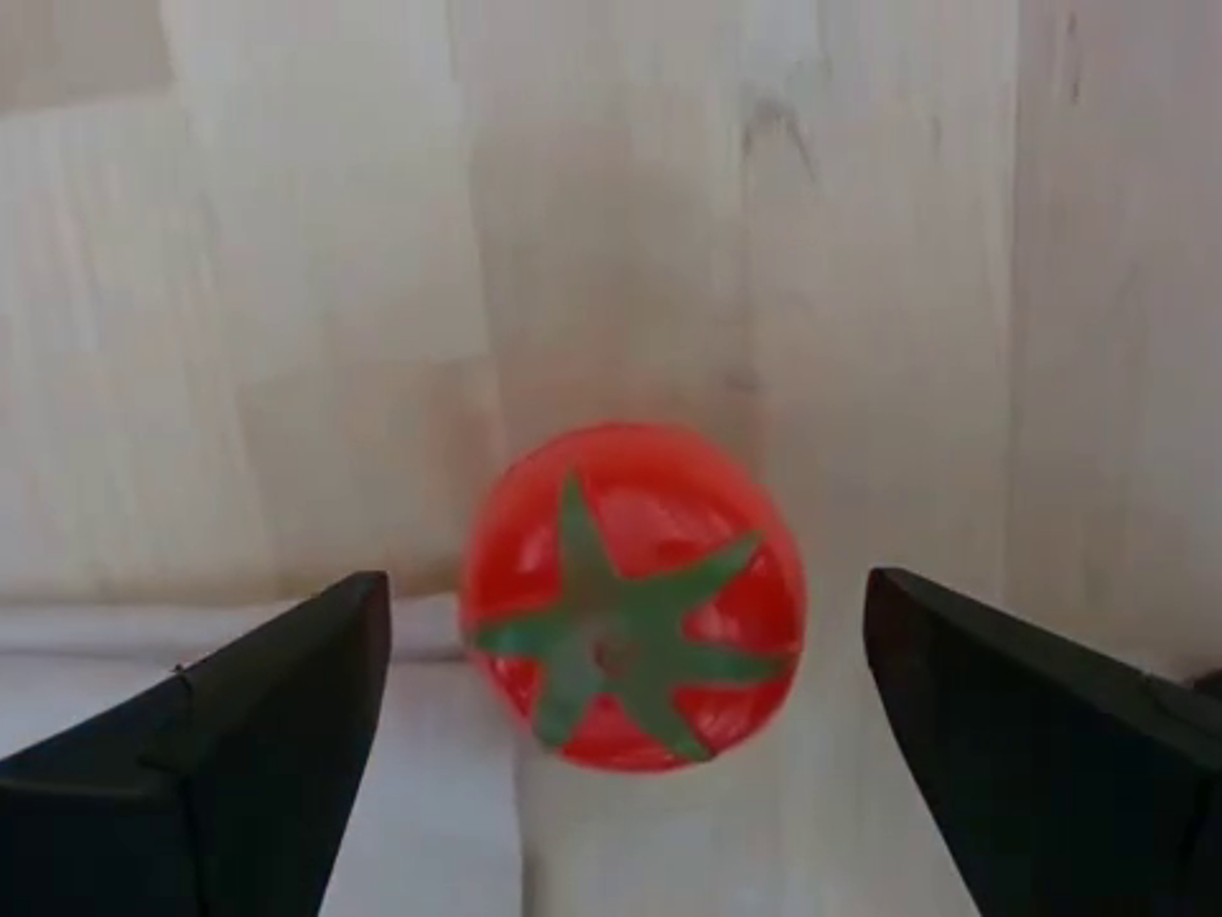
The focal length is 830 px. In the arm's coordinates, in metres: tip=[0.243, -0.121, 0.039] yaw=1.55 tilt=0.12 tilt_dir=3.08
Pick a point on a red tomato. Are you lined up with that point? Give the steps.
Red tomato: pixel (632, 599)
Spot straight below the gripper: (621, 583)
Error right in the picture ~ 0.001 m
Error up in the picture ~ -0.003 m
Picture right, in the arm's axes = (cos(yaw), sin(yaw)) = (cos(1.55), sin(1.55)) = (0.021, 1.000)
Picture up, in the arm's axes = (-sin(yaw), cos(yaw)) = (-1.000, 0.021)
Move = error right * picture right + error up * picture up = 0.001 * (0.021, 1.000) + (-0.003) * (-1.000, 0.021) = (0.003, 0.001) m
Target = tip + move = (0.243, -0.121) + (0.003, 0.001) = (0.246, -0.120) m
Length of the move = sqrt(0.003**2 + 0.001**2) = 0.003 m
Lined up (within 0.02 m)? 0.003 < 0.02, so yes
